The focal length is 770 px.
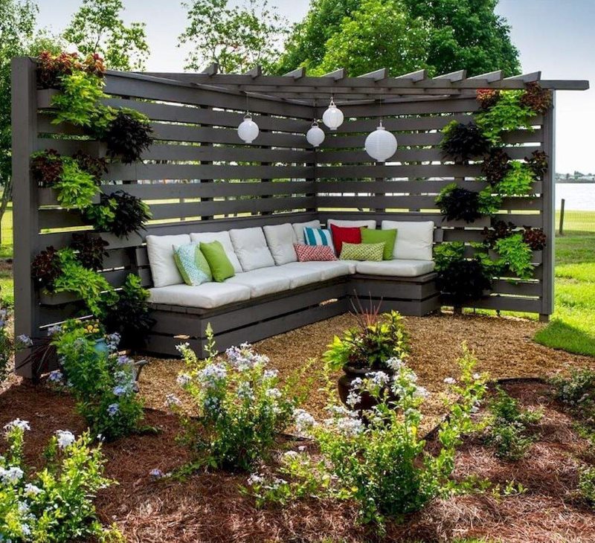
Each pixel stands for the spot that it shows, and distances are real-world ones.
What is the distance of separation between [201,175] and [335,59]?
908cm

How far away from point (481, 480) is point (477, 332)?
14.1 ft

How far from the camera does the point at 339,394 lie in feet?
15.2

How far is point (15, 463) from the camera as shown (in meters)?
3.09

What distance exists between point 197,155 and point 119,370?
3.64 metres

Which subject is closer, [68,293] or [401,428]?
[401,428]

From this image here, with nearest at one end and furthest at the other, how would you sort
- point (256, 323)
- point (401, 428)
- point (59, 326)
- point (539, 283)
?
point (401, 428)
point (59, 326)
point (256, 323)
point (539, 283)

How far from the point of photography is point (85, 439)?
10.4ft

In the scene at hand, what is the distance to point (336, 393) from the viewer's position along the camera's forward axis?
5.36 meters

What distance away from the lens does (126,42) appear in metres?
20.3

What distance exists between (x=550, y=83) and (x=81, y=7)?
50.2ft

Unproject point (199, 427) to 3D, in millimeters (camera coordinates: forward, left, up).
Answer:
(4188, 534, -850)

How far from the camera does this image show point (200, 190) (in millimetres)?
7746

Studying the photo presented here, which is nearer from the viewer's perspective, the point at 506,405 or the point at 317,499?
the point at 317,499

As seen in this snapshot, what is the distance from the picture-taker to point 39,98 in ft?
18.6

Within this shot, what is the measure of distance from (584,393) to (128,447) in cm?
285

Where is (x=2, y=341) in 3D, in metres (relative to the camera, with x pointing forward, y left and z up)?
(5.04, 1.94, -0.46)

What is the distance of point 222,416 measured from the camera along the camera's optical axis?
3.67 meters

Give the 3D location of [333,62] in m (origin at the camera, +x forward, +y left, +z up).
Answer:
(15.98, -0.75, 4.36)

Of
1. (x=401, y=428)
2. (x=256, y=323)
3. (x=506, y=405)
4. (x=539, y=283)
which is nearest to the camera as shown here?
(x=401, y=428)

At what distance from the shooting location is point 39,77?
5707 mm

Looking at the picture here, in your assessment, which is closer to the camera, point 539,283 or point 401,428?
point 401,428

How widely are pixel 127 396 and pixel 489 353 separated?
11.9ft
